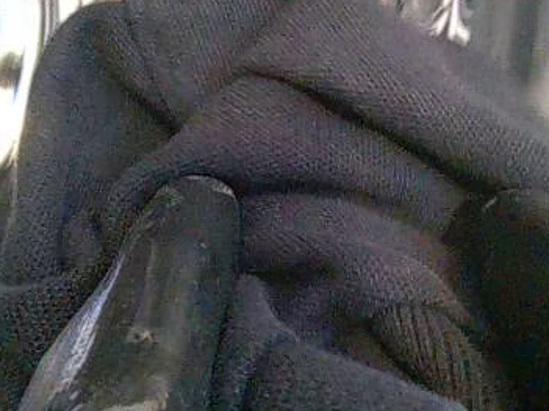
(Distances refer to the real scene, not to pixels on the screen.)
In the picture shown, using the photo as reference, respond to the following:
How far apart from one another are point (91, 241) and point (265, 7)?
48 millimetres

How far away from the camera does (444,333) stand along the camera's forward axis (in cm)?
8.3

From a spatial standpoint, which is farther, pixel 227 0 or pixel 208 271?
pixel 227 0

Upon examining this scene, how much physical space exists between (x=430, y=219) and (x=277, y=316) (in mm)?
28

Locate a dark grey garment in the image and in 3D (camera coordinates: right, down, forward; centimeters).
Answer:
(310, 110), at (0.5, -1.5, 9.6)

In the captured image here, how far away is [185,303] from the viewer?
68 mm

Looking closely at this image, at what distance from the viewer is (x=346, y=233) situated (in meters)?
0.091

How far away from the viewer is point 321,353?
7.7 centimetres

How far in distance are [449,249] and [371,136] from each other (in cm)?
2.1

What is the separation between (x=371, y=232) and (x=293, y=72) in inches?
1.03

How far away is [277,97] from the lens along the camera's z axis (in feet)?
0.317

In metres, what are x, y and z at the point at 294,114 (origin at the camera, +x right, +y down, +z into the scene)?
(0.003, -0.014, 0.095)

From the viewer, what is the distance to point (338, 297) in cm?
8.6

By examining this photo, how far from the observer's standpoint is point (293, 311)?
89 mm

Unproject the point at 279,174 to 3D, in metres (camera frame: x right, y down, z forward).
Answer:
(0.001, -0.005, 0.095)

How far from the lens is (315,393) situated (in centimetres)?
6.9
